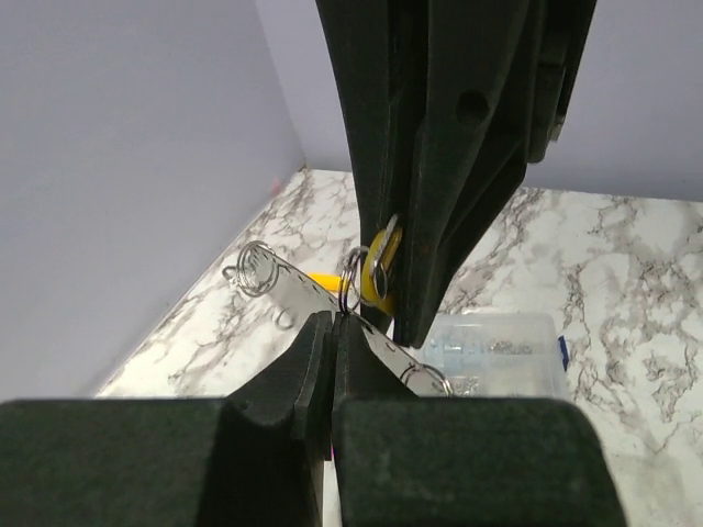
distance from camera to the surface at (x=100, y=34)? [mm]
Roughly 478mm.
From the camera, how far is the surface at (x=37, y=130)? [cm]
44.0cm or so.
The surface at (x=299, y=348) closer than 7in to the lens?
Yep.
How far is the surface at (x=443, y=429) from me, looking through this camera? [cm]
About 3.2cm from the camera.
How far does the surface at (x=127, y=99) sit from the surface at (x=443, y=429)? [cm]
Somewhere around 60.4cm.
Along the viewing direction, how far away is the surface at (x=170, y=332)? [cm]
Looks like 58.7cm.
